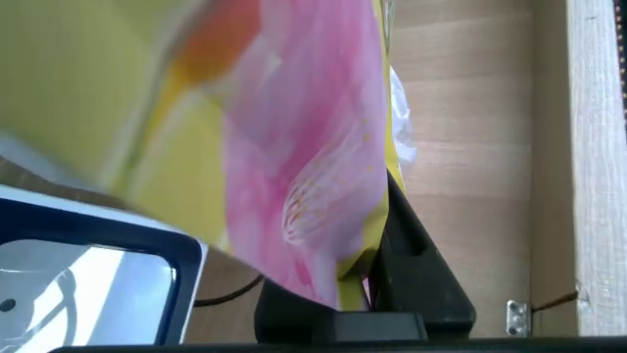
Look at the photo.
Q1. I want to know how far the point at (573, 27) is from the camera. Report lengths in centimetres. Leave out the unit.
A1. 22.4

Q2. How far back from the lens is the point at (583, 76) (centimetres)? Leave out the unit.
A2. 21.1

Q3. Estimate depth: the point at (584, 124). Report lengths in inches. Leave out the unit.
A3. 7.9

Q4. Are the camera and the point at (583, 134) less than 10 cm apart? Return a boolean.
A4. False

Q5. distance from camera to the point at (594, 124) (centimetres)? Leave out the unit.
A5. 19.8

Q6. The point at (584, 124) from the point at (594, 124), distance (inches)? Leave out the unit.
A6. 0.2

